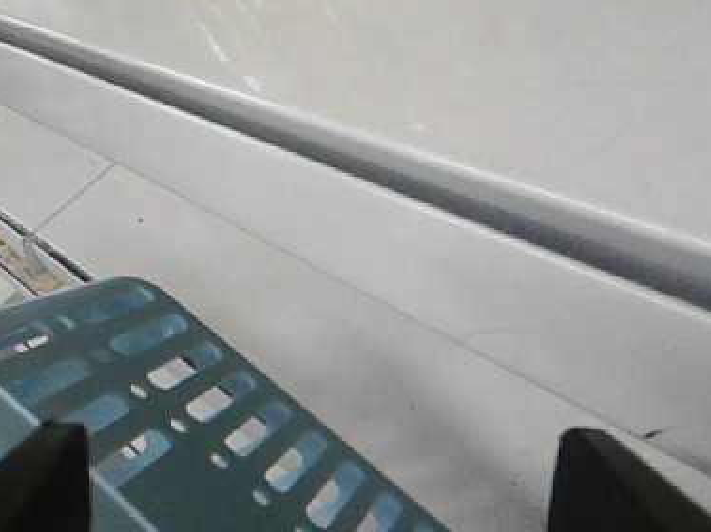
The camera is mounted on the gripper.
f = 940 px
- Measure the straight-line distance from the surface at <464, 257> to the surface at <25, 500>. Use inches. Answer in JSON.
- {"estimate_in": 3.7}
- From the camera's point of view, which is nearer: the surface at <25, 500> or the surface at <348, 219>? Answer in JSON.
- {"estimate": "surface at <25, 500>"}
- Of the surface at <139, 417> and the surface at <25, 208>, which sits deeper in the scene? Answer in JSON.
- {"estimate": "surface at <25, 208>"}
- Measure the straight-line distance from the surface at <348, 219> to the surface at <139, 417>. Use inches. Answer in JSON.
- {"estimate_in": 4.0}
